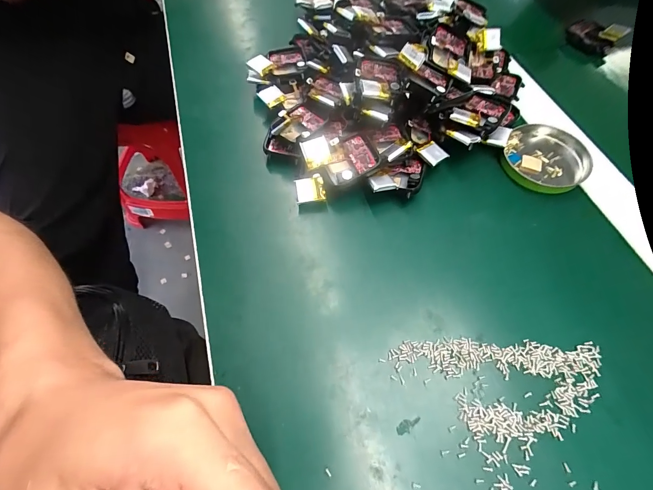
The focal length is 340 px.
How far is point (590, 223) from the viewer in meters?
0.25

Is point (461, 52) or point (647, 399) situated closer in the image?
point (647, 399)

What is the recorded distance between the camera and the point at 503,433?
0.18m

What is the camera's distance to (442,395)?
0.19 metres

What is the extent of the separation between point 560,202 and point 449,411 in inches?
7.18

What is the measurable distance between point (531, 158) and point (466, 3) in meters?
0.21

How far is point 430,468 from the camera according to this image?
177 millimetres

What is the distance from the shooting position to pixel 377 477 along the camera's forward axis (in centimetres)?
17.6

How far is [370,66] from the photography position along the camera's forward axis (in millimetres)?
270

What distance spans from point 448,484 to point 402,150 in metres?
0.20

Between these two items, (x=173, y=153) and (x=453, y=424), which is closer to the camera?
(x=453, y=424)

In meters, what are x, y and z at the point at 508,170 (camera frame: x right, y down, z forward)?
(0.148, -0.060, 0.273)

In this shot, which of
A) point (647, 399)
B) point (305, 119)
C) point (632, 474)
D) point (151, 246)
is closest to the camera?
point (632, 474)

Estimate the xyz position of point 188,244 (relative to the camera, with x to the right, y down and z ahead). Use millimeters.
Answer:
(-422, -1, 1029)

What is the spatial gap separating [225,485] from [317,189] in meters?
0.19

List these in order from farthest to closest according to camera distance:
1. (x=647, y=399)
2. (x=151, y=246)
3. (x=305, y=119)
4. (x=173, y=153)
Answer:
(x=151, y=246) → (x=173, y=153) → (x=305, y=119) → (x=647, y=399)

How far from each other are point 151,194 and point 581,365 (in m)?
1.19

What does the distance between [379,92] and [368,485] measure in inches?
9.81

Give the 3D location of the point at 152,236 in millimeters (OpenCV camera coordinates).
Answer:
(-544, -27, 1054)

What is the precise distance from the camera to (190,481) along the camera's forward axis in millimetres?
99

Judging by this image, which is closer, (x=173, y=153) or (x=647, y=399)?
(x=647, y=399)

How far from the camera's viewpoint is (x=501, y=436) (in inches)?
7.19

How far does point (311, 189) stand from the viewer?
25.2 cm
